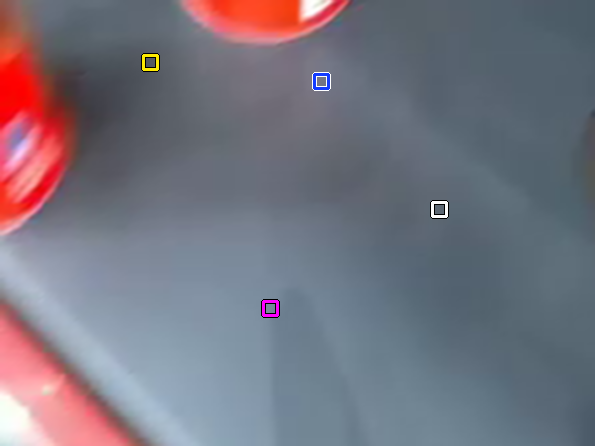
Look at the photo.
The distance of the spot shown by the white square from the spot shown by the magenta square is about 62 millimetres.
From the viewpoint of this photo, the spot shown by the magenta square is 269 millimetres away.
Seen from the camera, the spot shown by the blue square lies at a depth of 299 millimetres.
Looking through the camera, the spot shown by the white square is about 284 millimetres away.
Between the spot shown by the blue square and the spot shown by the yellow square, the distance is 60 millimetres.
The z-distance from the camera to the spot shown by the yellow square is 301 millimetres.
